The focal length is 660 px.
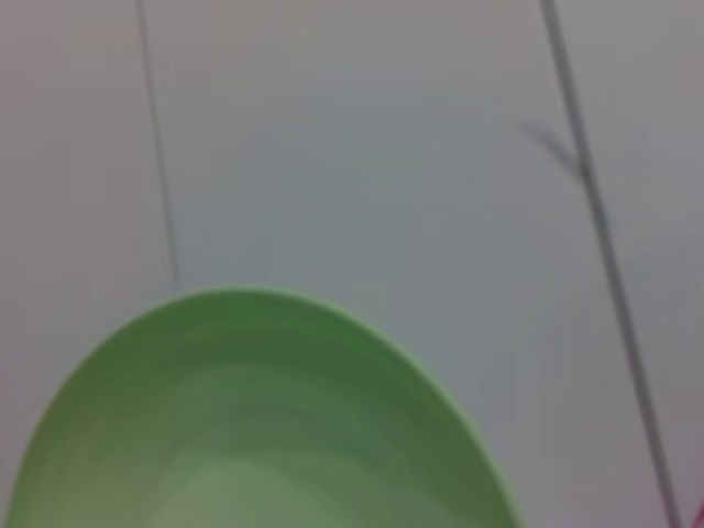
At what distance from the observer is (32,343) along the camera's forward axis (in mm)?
655

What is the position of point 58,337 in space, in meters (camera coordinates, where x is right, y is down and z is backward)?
(-0.283, 0.067, -0.632)

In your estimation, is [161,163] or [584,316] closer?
[584,316]

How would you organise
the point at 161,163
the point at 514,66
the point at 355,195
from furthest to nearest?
the point at 161,163 > the point at 355,195 > the point at 514,66

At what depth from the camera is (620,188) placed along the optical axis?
41.2 centimetres

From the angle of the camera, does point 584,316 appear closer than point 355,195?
Yes

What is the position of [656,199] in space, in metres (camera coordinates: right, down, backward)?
(0.177, -0.039, -0.401)

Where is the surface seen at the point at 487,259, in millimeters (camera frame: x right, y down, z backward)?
(87, -4, -452)

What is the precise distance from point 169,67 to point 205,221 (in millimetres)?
156

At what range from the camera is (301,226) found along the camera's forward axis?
533 mm

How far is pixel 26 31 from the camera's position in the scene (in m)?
0.691

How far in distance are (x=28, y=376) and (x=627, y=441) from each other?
1.776 feet

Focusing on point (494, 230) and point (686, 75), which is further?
point (494, 230)

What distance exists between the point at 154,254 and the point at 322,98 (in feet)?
0.681

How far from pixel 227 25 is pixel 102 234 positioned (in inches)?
8.77

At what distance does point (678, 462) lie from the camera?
15.18 inches

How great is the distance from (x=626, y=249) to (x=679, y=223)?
0.106 feet

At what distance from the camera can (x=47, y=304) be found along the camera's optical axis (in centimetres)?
65.1

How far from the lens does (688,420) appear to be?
0.385 meters

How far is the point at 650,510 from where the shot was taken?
38.7 centimetres

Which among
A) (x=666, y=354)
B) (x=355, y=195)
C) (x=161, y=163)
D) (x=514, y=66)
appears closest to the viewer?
(x=666, y=354)

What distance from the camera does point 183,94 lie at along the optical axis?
2.010ft

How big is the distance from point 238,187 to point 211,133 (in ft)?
0.200
